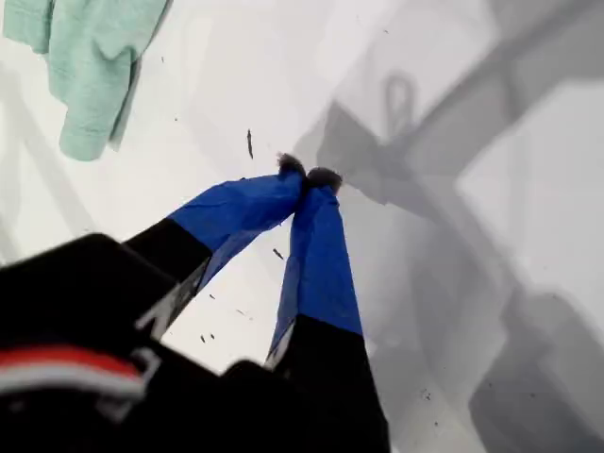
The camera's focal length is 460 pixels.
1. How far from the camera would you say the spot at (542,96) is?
About 11.9 centimetres from the camera.
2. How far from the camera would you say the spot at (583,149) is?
About 11.7 centimetres from the camera.
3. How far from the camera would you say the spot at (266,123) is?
About 17.2 centimetres from the camera.
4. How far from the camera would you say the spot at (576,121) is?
About 11.6 centimetres from the camera.
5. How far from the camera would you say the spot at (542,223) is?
About 13.0 centimetres from the camera.
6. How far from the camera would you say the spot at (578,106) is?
About 11.5 centimetres from the camera.
